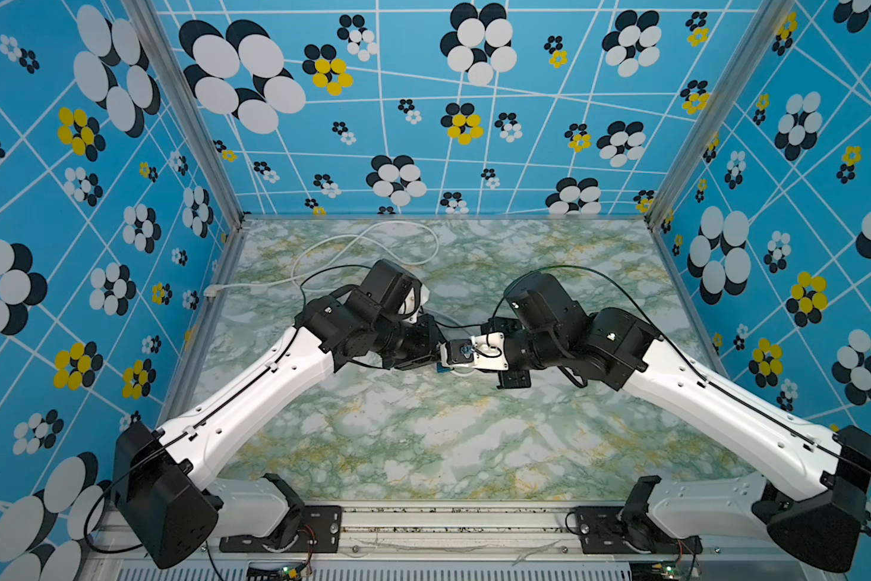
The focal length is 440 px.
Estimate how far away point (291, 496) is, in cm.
66.3
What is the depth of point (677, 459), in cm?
82.5
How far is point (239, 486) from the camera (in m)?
0.566
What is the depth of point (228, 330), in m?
1.009
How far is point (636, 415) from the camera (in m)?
0.879
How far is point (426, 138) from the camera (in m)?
1.089
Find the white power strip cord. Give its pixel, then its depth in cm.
(210, 291), 108.5 cm
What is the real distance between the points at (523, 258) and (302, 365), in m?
0.780
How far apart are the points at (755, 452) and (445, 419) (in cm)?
54.7
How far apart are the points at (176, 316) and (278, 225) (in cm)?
34.0
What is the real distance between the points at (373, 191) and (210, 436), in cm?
87.2
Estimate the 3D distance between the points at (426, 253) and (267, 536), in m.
0.703
